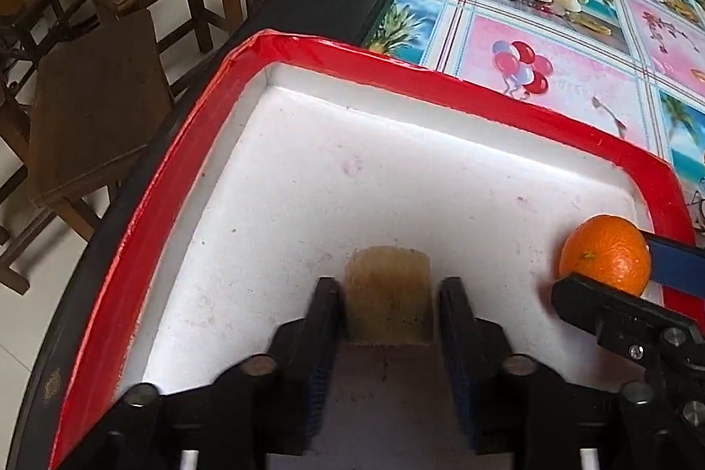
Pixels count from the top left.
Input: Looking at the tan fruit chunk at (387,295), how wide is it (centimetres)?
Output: 2.6 cm
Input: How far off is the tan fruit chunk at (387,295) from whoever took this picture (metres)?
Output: 0.107 m
